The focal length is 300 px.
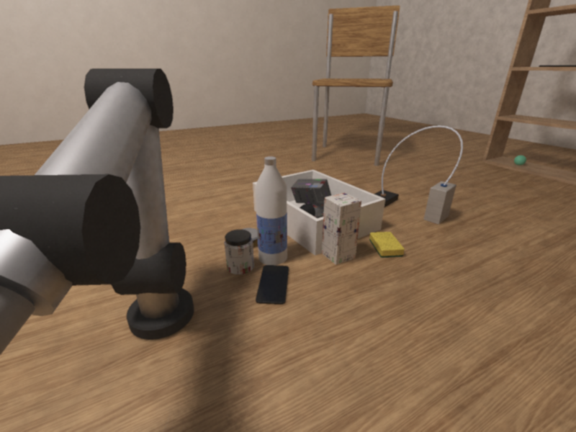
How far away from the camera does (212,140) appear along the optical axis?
2.455m

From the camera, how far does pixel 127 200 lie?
327 millimetres

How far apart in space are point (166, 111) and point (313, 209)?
2.154ft

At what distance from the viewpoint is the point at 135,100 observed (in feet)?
1.647

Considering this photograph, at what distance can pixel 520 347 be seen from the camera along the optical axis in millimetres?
633

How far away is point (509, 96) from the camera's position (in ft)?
5.628

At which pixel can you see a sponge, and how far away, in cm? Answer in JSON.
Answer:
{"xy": [387, 245], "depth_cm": 94.3}

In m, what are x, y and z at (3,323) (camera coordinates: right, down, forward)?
(-0.217, 0.082, 0.231)

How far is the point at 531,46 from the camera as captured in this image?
5.369 feet

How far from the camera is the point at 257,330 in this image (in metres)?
0.676

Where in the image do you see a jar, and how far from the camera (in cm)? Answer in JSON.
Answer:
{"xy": [239, 251], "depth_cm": 81.6}

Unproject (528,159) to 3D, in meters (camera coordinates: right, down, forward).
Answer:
(1.520, -0.358, 1.922)

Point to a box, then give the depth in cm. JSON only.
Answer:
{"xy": [311, 191], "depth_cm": 110.3}

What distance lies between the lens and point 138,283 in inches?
23.73

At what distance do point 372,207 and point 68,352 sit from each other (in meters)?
0.889

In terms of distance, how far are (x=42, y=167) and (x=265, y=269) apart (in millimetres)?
611

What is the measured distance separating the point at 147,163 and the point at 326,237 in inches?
20.93

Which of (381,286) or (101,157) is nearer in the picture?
(101,157)

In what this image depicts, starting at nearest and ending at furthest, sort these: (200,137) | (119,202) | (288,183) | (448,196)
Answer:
(119,202), (448,196), (288,183), (200,137)

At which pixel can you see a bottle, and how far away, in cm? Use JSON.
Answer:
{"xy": [271, 214], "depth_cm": 82.4}
